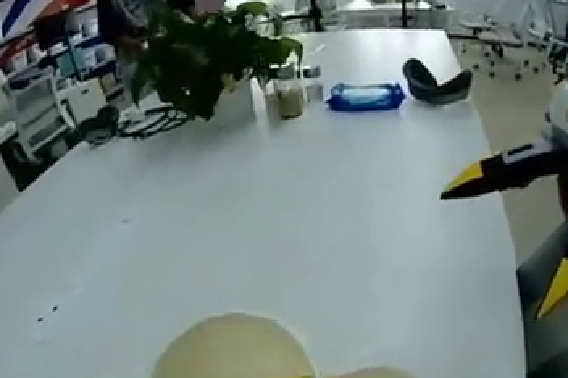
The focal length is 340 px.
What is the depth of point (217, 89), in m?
0.681
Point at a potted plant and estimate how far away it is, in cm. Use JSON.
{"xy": [199, 57], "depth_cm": 58.2}
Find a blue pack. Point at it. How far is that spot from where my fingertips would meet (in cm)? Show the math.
Where the fingertips would meet: at (310, 348), depth ≈ 12.4 cm
Blue pack: at (349, 97), depth ≈ 73.8 cm
Forward = object depth - fingertip depth = 73.8 - 12.4 = 61.4 cm
Right of the fingertips ≈ 7.6 cm
Down from the fingertips ≈ -32.1 cm
Total distance = sqrt(forward^2 + right^2 + down^2) = sqrt(61.4^2 + 7.6^2 + (-32.1)^2) = 69.7 cm
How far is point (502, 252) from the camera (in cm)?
36.9
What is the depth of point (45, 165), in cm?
211.6
